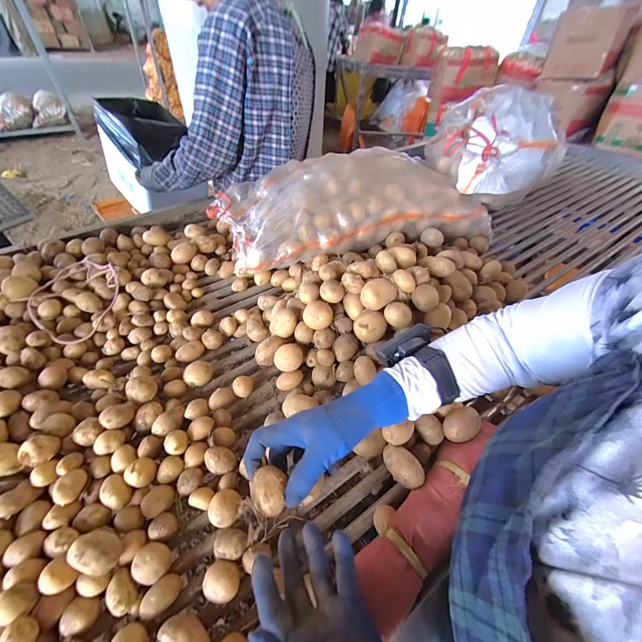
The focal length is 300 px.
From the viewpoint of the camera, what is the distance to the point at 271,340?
52.3cm

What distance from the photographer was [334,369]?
1.682 feet

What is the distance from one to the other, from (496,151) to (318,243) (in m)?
0.445

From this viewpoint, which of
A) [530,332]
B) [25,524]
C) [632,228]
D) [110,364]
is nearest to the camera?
[530,332]

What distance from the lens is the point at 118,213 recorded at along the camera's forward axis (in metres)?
1.192

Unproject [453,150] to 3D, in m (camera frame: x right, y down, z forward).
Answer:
(0.321, -0.415, 0.722)

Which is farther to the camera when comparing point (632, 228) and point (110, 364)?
point (632, 228)

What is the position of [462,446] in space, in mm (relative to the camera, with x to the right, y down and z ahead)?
(198, 176, 418)

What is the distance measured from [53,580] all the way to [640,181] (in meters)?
1.861

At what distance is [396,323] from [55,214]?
8.963ft

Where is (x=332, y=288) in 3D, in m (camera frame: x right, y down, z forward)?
(0.019, -0.055, 0.510)

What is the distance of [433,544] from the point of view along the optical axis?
12.93 inches

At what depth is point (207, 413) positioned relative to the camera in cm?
46.8

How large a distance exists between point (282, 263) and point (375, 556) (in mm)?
536

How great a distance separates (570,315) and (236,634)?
455mm

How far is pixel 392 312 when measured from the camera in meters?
0.483

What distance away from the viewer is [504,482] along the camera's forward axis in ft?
0.719

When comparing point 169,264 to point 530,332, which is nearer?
point 530,332

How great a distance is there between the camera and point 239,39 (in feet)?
2.188

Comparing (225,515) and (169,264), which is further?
(169,264)

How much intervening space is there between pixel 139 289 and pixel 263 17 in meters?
0.676

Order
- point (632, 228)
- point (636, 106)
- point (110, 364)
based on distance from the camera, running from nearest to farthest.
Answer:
point (110, 364), point (632, 228), point (636, 106)

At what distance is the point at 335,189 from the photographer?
685mm
